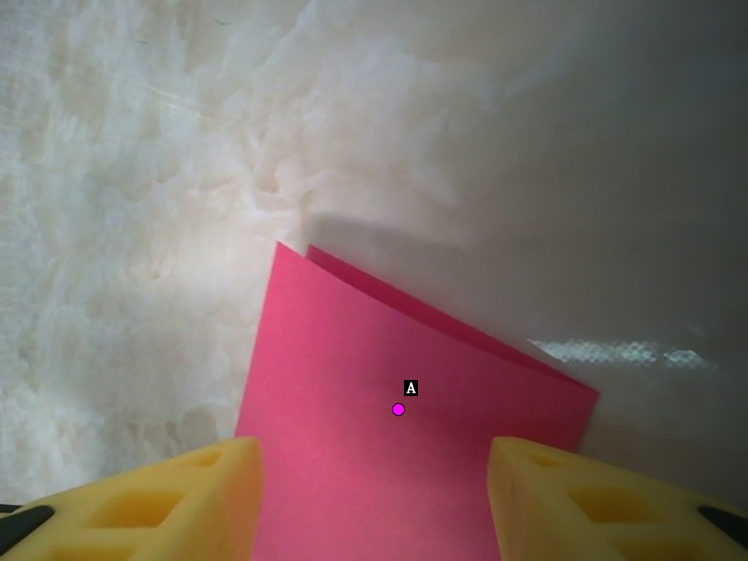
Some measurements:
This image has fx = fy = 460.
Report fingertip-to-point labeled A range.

Distance from the fingertips to the point labeled A: 0.030 meters.

